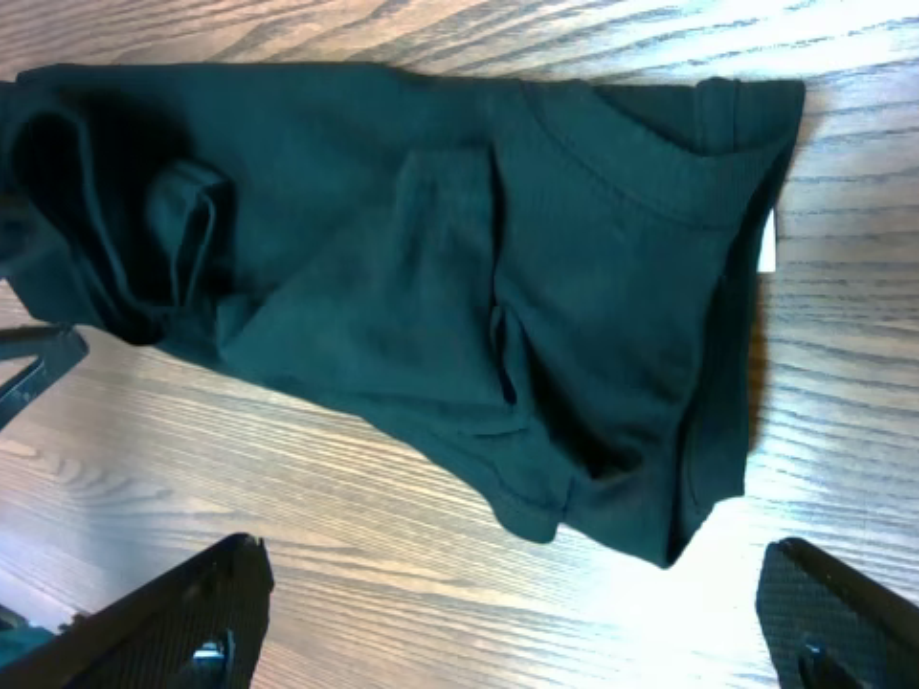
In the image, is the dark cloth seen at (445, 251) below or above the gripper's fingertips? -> above
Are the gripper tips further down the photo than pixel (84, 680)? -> no
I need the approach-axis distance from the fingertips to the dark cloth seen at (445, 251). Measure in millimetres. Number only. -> 156
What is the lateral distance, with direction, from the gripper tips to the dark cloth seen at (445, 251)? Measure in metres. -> 0.027 to the left
